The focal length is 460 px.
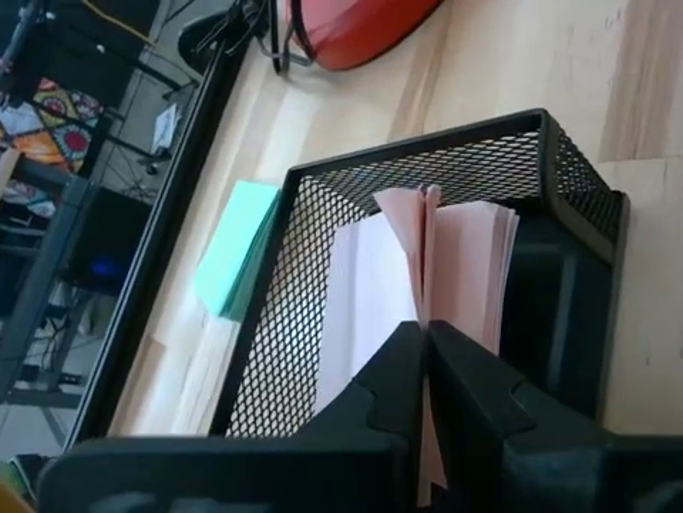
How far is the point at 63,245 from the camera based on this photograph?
2542 mm

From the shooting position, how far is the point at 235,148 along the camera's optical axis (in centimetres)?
36.2

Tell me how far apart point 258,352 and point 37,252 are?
9.474ft

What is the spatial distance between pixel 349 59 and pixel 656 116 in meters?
0.17

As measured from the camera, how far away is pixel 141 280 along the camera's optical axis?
379 millimetres

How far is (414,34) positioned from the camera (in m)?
0.24

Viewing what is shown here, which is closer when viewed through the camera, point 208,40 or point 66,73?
point 208,40

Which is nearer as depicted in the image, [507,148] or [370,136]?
[507,148]

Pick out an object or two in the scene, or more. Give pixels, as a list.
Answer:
- mesh organizer (571, 163)

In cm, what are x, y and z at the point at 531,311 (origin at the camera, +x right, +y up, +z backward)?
(6.0, -1.7, -14.1)

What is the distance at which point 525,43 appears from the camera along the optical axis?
18.2cm

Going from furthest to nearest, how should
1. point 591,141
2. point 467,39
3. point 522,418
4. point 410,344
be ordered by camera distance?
point 467,39, point 591,141, point 410,344, point 522,418

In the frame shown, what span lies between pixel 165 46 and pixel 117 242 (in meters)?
1.86

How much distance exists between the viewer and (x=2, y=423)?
3.95 m

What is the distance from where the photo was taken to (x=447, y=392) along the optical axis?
0.08 m

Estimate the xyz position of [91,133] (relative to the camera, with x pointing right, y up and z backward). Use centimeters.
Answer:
(-171.9, 85.2, -334.5)

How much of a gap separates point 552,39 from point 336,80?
13.9 centimetres

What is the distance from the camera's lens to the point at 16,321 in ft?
8.30
